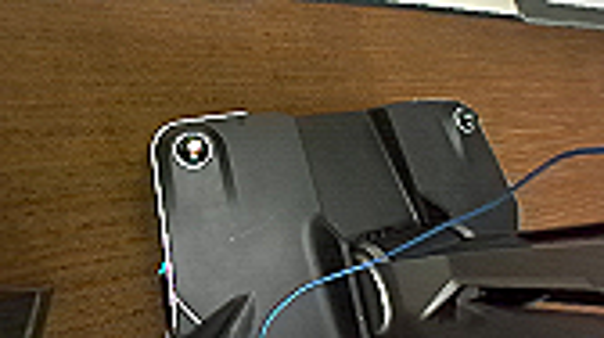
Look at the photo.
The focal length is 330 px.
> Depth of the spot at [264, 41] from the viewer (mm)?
828
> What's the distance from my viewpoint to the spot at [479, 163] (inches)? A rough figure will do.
26
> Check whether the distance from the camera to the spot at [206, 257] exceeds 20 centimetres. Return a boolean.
true
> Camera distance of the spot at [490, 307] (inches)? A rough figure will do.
11
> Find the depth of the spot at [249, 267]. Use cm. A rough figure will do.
44
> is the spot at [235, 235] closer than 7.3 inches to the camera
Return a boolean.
false
